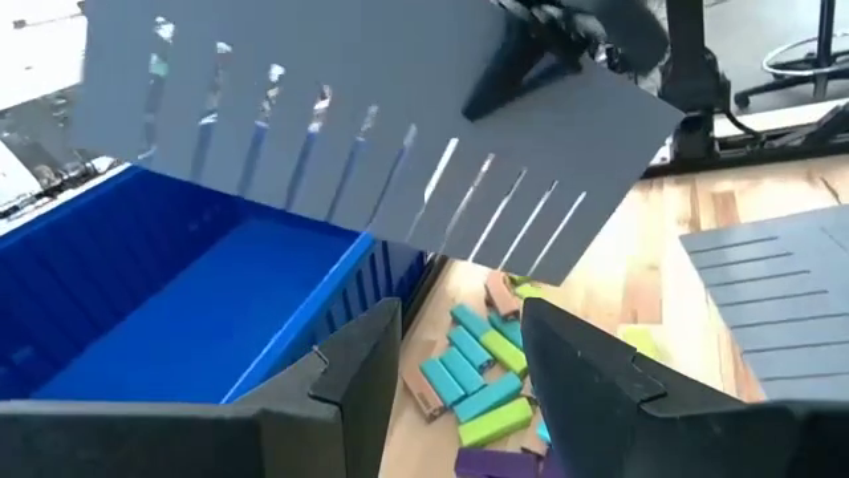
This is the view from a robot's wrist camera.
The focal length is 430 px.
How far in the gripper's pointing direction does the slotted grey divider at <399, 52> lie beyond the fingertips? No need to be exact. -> Still 19 centimetres.
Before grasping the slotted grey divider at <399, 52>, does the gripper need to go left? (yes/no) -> Yes
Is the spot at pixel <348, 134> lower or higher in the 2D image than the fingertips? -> In the 2D image, the spot at pixel <348, 134> appears higher than the fingertips.
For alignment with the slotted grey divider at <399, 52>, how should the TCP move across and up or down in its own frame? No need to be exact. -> Move the gripper 3 centimetres left and 8 centimetres up.
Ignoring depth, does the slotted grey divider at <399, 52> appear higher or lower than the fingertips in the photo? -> In the photo, the slotted grey divider at <399, 52> appears higher than the fingertips.
